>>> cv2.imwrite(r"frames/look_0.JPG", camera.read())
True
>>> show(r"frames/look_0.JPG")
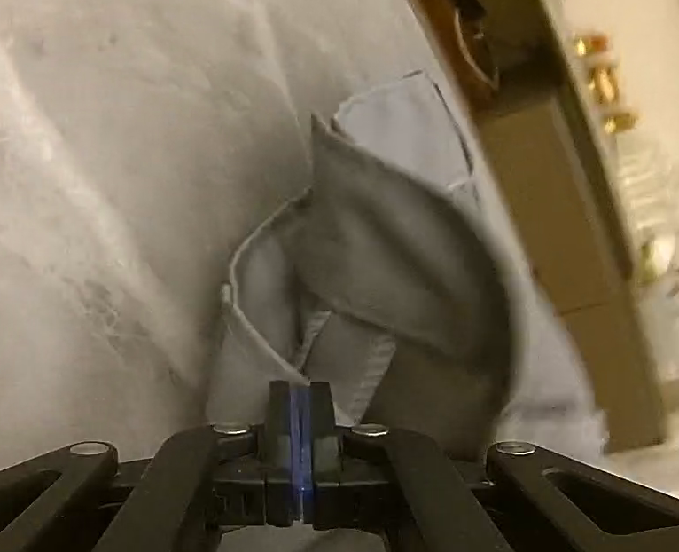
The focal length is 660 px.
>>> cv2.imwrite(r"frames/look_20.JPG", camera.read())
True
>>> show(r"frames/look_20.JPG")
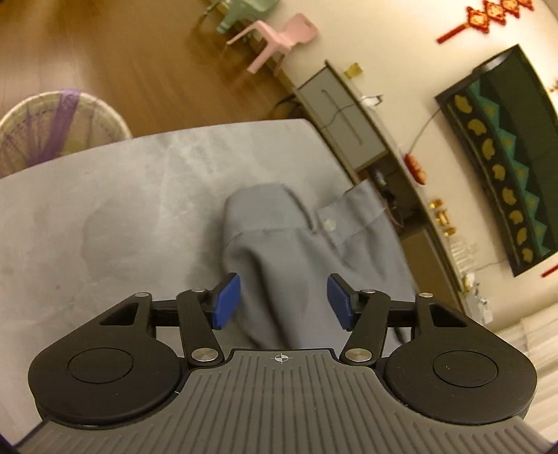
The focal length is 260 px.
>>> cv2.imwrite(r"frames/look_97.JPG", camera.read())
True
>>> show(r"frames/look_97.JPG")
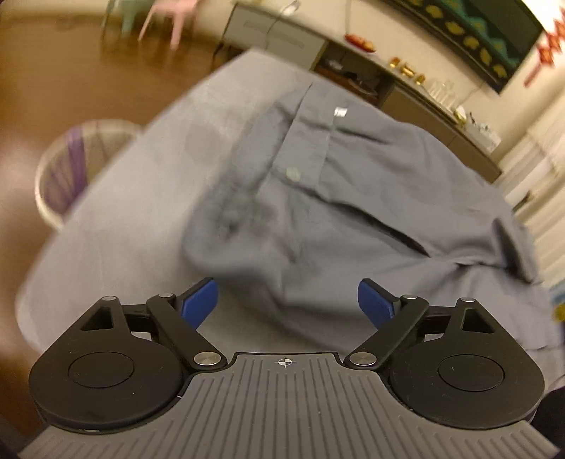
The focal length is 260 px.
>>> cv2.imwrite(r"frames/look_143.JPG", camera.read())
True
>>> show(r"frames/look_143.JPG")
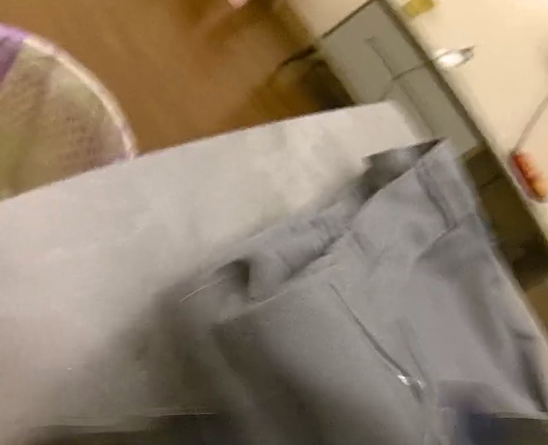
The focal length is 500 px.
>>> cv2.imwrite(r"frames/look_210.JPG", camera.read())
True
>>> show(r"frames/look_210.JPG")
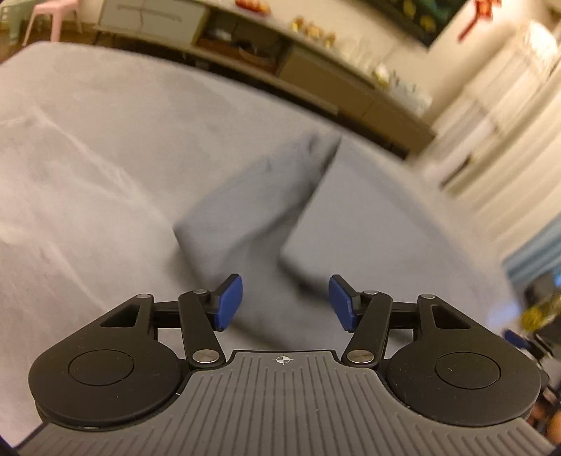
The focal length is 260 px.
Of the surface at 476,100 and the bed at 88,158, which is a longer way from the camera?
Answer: the surface at 476,100
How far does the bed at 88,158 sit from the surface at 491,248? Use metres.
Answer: 0.920 m
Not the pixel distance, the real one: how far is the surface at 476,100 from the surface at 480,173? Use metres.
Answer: 0.574 m
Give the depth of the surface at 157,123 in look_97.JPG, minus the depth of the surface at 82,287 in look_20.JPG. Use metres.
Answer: 0.153 m
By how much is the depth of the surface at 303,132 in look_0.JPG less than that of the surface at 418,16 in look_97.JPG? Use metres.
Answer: 0.923 m
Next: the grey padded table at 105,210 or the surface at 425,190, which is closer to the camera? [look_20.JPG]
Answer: the grey padded table at 105,210
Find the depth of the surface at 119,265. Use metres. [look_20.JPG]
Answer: 0.144 m
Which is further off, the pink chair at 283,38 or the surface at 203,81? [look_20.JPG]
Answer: the pink chair at 283,38
